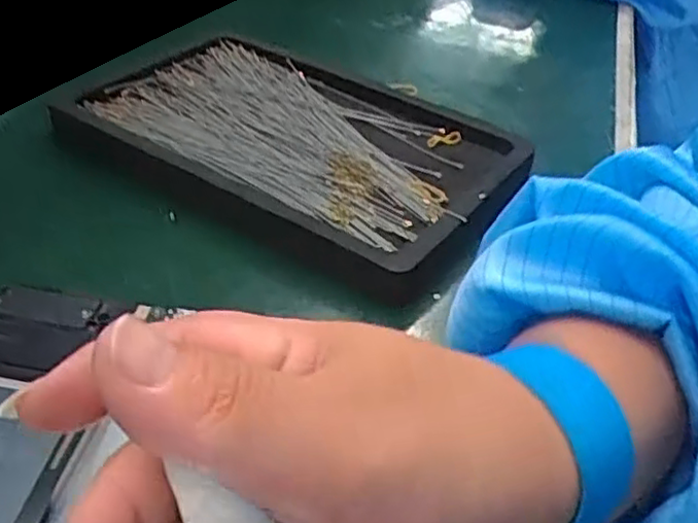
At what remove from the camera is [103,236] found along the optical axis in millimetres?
355

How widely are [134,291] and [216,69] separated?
198mm

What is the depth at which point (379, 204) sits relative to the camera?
14.53 inches

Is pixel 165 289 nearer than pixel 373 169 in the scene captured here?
Yes

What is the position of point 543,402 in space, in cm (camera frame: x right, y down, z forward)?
(4.5, 3.3, 16.8)

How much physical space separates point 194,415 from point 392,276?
0.196 metres

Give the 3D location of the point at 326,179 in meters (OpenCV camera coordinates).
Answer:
(-0.012, -0.043, 0.375)

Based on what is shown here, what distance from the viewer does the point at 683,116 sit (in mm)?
849

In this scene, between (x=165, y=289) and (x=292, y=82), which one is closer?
(x=165, y=289)

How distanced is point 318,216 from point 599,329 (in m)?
0.182

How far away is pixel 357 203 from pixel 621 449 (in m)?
0.217

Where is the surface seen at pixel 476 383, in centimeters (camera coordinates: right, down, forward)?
(2.8, 2.7, 15.9)

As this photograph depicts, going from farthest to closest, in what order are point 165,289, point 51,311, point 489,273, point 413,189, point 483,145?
point 483,145, point 413,189, point 165,289, point 51,311, point 489,273

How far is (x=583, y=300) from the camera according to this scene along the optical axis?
192 millimetres

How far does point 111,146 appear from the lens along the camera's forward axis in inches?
15.50

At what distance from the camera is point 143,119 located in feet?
1.393

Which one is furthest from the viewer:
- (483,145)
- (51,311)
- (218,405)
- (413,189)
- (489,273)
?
(483,145)

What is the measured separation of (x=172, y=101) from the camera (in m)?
0.446

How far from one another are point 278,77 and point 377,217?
15.6 centimetres

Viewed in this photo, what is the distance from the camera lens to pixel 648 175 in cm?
24.9

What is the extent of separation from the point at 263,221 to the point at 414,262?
7.8cm

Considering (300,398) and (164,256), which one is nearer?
(300,398)

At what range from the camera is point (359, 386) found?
0.147m
